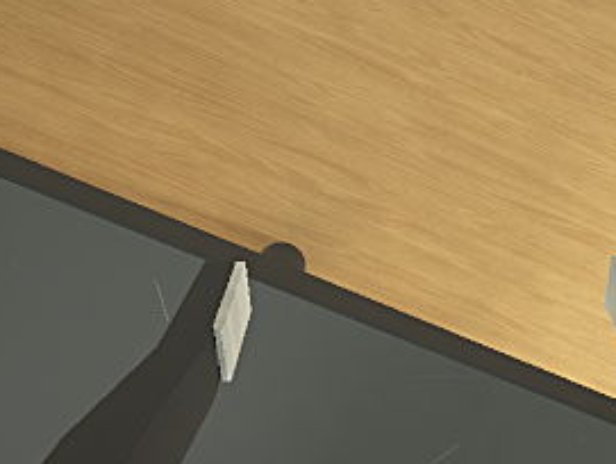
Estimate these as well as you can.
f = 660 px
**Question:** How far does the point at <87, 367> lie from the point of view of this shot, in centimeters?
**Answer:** 28.5 centimeters.

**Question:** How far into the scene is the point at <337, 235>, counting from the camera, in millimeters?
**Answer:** 1218 millimeters.

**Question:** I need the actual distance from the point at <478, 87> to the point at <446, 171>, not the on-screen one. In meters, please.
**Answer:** 0.162 meters.

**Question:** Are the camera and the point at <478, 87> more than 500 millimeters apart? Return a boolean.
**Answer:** True

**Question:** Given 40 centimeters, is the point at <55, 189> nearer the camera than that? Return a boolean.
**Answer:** True

